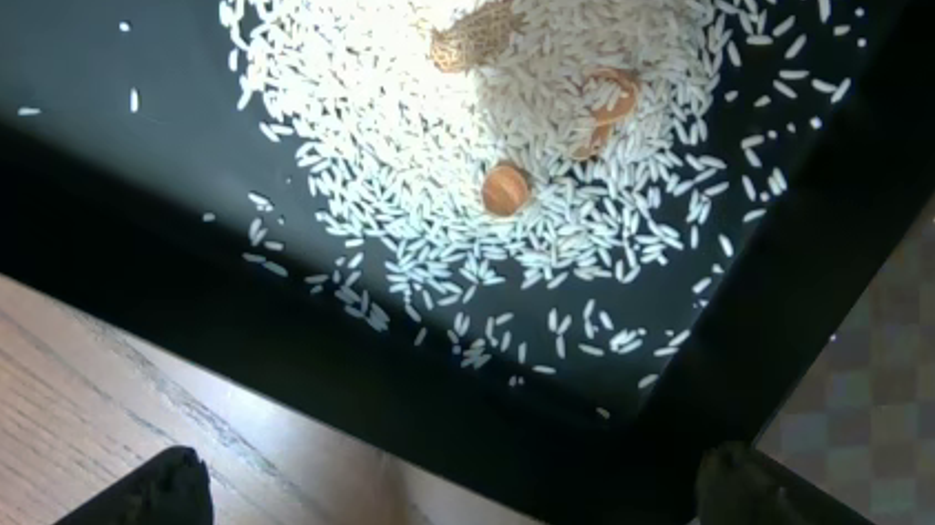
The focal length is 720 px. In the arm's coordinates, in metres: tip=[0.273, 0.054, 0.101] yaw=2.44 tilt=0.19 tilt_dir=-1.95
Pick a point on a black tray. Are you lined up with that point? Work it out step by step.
Black tray: pixel (72, 224)
Going straight down, the gripper lands at: (470, 246)
Offset right in the image ≈ -0.109 m
Offset up in the image ≈ 0.005 m
Image right, in the arm's axes = (cos(yaw), sin(yaw)) = (cos(2.44), sin(2.44)) = (-0.764, 0.645)
Image up, in the arm's axes = (-sin(yaw), cos(yaw)) = (-0.645, -0.764)
Move = offset right · image right + offset up · image up = -0.109 · (-0.764, 0.645) + 0.005 · (-0.645, -0.764) = (0.080, -0.074) m
Goal = tip + move = (0.273, 0.054) + (0.080, -0.074) = (0.353, -0.020) m
Distance to move = √(0.080² + (-0.074)²) = 0.109 m
Lined up (within 0.02 m)? 0.109 ≥ 0.02, so no
